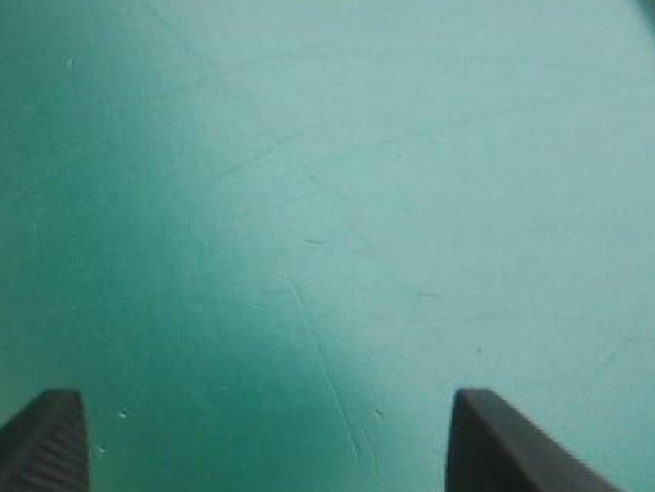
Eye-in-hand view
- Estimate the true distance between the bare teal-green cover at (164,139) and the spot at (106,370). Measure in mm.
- 87 mm.
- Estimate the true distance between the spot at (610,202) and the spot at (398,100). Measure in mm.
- 83 mm.
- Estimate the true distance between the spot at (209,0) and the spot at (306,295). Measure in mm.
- 119 mm.
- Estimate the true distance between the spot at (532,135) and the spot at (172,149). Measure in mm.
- 131 mm.
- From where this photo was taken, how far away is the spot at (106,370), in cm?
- 26.8 cm.
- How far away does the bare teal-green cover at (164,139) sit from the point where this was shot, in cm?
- 28.2 cm.
